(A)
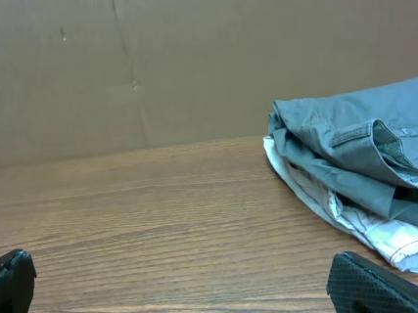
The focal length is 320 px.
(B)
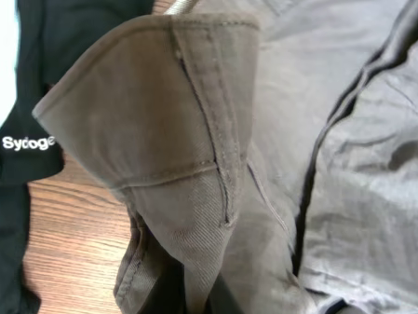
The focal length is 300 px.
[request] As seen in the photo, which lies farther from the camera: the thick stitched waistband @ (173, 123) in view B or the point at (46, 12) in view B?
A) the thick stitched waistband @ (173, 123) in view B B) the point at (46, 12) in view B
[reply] B)
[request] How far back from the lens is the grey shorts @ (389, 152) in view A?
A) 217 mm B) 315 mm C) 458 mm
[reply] B)
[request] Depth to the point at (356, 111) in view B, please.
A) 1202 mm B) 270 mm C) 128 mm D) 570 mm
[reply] B)
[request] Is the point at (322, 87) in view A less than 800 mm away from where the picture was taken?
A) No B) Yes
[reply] B)
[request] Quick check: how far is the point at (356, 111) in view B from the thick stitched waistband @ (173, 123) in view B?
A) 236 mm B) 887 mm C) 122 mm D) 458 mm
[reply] A)
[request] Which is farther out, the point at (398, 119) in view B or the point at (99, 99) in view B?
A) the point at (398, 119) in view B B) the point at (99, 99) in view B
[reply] A)
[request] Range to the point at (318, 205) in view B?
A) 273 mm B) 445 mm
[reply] A)
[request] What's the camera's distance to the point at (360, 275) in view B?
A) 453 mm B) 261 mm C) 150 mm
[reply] B)
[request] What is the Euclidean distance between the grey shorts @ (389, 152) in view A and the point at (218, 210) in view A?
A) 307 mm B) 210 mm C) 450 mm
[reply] B)
